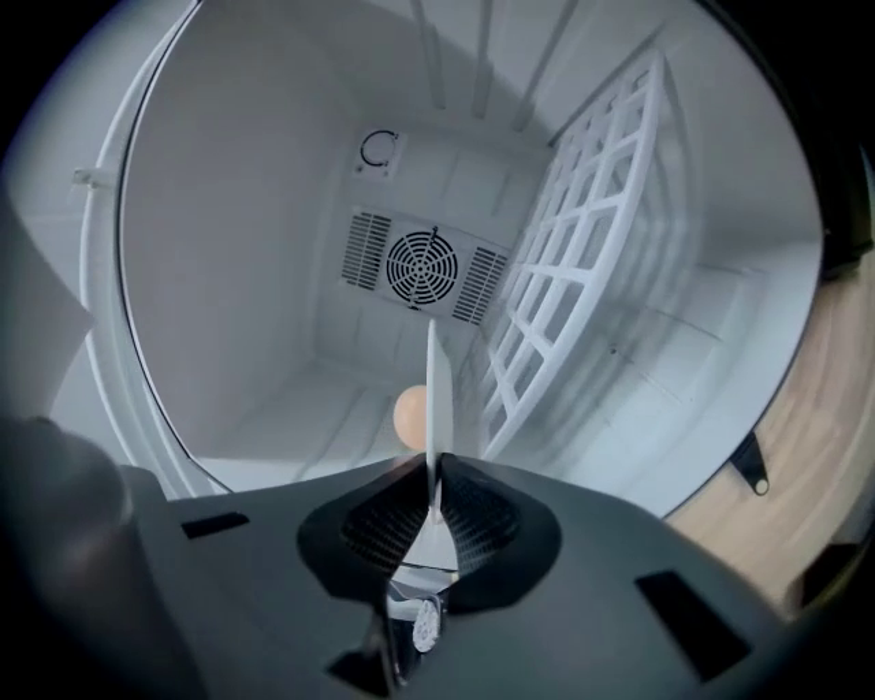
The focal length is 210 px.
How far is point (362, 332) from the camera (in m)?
0.264
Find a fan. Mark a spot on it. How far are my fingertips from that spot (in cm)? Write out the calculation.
Where the fingertips would meet: pixel (424, 450), depth ≈ 10.7 cm
Fan: pixel (420, 263), depth ≈ 21.2 cm
Ahead = object depth - fingertip depth = 21.2 - 10.7 = 10.5 cm
Right of the fingertips ≈ -1.1 cm
Down from the fingertips ≈ -15.2 cm
Straight-line distance = √(ahead² + right² + down²) = √(10.5² + (-1.1)² + (-15.2)²) = 18.5 cm
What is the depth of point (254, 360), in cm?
17.7
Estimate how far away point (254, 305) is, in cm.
15.7
